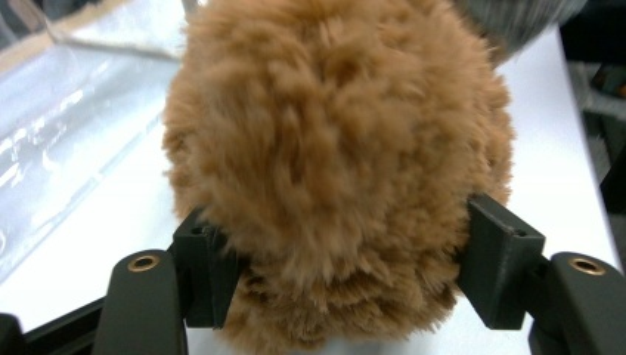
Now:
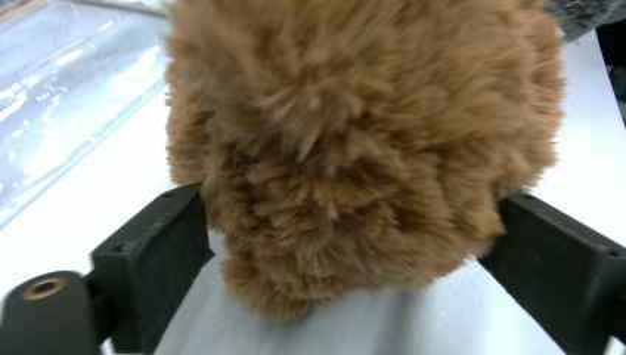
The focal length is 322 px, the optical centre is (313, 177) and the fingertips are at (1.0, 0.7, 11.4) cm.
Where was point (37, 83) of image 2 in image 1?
[38, 128]
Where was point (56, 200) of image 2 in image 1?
[55, 246]
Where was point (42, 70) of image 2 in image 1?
[42, 115]
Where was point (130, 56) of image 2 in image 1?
[126, 96]
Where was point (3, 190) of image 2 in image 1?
[6, 241]
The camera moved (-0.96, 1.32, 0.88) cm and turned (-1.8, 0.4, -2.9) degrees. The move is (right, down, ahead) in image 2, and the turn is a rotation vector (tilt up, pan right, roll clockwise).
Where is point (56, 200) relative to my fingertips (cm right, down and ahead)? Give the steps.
In image 1: (55, 246)
Lens distortion: small
With the camera's turn undone = (55, 246) rotated by (1.8, -0.4, 2.9) degrees = (50, 223)
Shift in y = 223 − 200 = 23 px
Pixels from centre = 223 − 177 = 46 px
Depth = (focal length × move down − pixels from centre × move ahead) ÷ shift = (322 × 1.32 − 46 × 0.88) ÷ 23 = (425.04 − 40.48) ÷ 23 = 384.56 ÷ 23 = 16.7 cm
Right of the camera ≈ -13.5 cm
Down from the camera ≈ 1.2 cm
From the fingertips = (right, down, depth) − fingertips = (-13.5, 1.2, 16.7) − (1.0, 0.7, 11.4) = (-14.5, 0.5, 5.3) cm
Between the fingers? no
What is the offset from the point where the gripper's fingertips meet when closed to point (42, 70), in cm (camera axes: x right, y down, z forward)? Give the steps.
In image 1: (42, 115)
Lens distortion: small
With the camera's turn undone = (42, 115) rotated by (1.8, -0.4, 2.9) degrees = (40, 90)
Shift in y = 90 − 70 = 20 px
Pixels from centre = 90 − 177 = -87 px
Depth = (focal length × move down − pixels from centre × move ahead) ÷ shift = (322 × 1.32 − (-87) × 0.88) ÷ 20 = (425.04 − (-76.56)) ÷ 20 = 501.6 ÷ 20 = 25.1 cm
Right of the camera ≈ -21.4 cm
Down from the camera ≈ -8.5 cm
From the fingertips = (right, down, depth) − fingertips = (-21.4, -8.5, 25.1) − (1.0, 0.7, 11.4) = (-22.4, -9.2, 13.7) cm
Between the fingers? no
